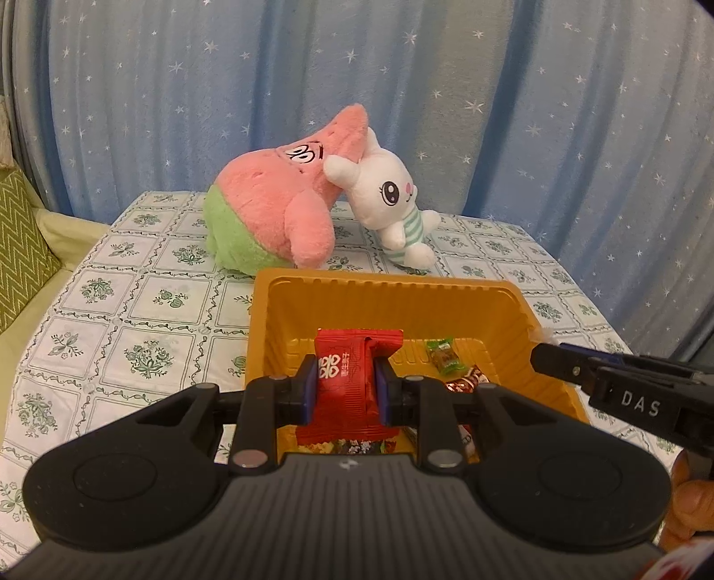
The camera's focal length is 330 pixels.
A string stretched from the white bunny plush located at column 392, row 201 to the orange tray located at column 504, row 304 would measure 17.5 centimetres.
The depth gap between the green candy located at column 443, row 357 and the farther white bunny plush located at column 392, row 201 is 7.3 centimetres.
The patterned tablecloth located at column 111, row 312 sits 29.6 centimetres from the camera.
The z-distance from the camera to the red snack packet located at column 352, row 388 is 13.0 centimetres.
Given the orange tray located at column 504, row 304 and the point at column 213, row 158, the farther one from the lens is the point at column 213, row 158.
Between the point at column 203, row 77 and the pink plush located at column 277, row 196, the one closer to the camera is the pink plush located at column 277, row 196.
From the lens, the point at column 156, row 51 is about 53.3 centimetres away.
